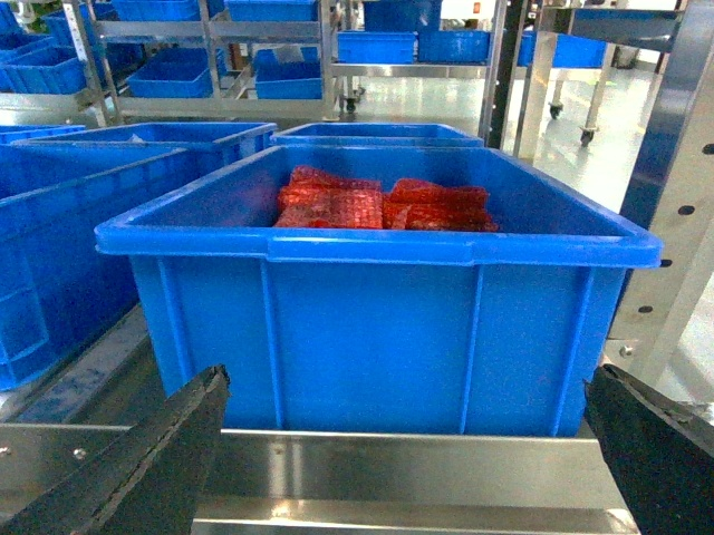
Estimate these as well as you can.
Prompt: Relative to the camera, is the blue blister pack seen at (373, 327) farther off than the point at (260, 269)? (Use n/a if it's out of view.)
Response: n/a

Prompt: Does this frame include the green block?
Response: No

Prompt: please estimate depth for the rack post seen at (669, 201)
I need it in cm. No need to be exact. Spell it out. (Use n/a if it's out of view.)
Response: Thirty-six centimetres

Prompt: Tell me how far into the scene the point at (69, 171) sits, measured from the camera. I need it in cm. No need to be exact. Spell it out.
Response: Seventy-five centimetres

